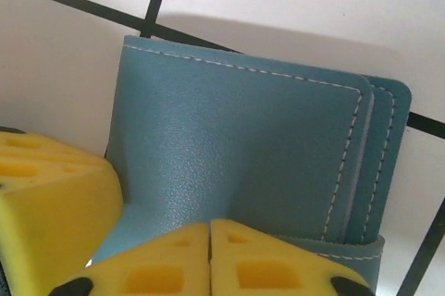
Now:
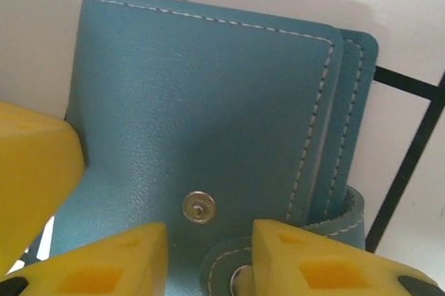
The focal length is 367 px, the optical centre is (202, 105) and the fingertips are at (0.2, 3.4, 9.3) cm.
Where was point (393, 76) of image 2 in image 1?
[429, 122]
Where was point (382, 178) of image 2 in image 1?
[418, 226]
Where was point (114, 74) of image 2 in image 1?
[151, 118]
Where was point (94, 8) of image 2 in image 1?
[133, 56]
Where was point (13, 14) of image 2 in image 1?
[60, 56]
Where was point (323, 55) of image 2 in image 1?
[352, 104]
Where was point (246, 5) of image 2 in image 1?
[276, 51]
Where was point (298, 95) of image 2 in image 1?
[327, 141]
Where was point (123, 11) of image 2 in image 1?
[159, 59]
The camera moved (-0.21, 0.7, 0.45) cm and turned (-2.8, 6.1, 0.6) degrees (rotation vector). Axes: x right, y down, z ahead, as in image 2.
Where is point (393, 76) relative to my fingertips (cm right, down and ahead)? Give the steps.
In image 1: (429, 122)
Lens distortion: small
With the camera's turn undone = (429, 122) rotated by (2.8, -6.1, -0.6) degrees = (378, 102)
Parallax in y = 102 - 76 = 26 px
Pixels from centre = 102 - 105 = -3 px
Depth = (focal length * move down - pixels from centre * move ahead) / parallax = (367 * 0.7 - (-3) * 0.45) / 26 = (256.9 - (-1.35)) / 26 = 258.25 / 26 = 9.9 cm
Right of the camera = (x - centre x) * depth / focal length = (393 - 202) * 9.9 / 367 = 5.2 cm
Down from the camera = (y - centre y) * depth / focal length = (76 - 105) * 9.9 / 367 = -0.8 cm
Offset = (right, down, depth) - fingertips = (5.2, -0.8, 9.9) - (0.2, 3.4, 9.3) = (5.0, -4.2, 0.6) cm
Would closing now pinch that exact spot? no
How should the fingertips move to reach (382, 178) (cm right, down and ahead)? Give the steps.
In image 1: (418, 226)
Lens distortion: small
With the camera's turn undone = (418, 226) rotated by (2.8, -6.1, -0.6) degrees = (367, 199)
Parallax in y = 199 - 178 = 21 px
Pixels from centre = 199 - 105 = 94 px
Depth = (focal length * move down - pixels from centre * move ahead) / parallax = (367 * 0.7 - 94 * 0.45) / 21 = (256.9 - 42.3) / 21 = 214.6 / 21 = 10.2 cm
Right of the camera = (x - centre x) * depth / focal length = (382 - 202) * 10.2 / 367 = 5.0 cm
Down from the camera = (y - centre y) * depth / focal length = (178 - 105) * 10.2 / 367 = 2.0 cm
Offset = (right, down, depth) - fingertips = (5.0, 2.0, 10.2) - (0.2, 3.4, 9.3) = (4.8, -1.4, 0.9) cm
Would closing now pinch that exact spot? maybe
